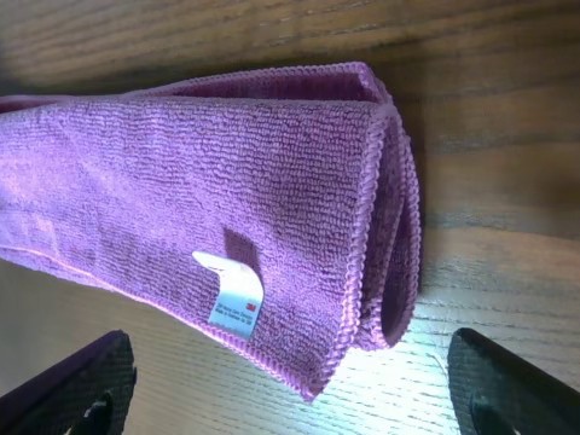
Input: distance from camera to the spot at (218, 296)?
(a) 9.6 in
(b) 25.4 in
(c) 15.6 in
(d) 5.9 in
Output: d
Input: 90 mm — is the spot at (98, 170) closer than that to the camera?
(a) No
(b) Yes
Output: a
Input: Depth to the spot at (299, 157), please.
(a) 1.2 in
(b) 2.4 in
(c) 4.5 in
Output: c
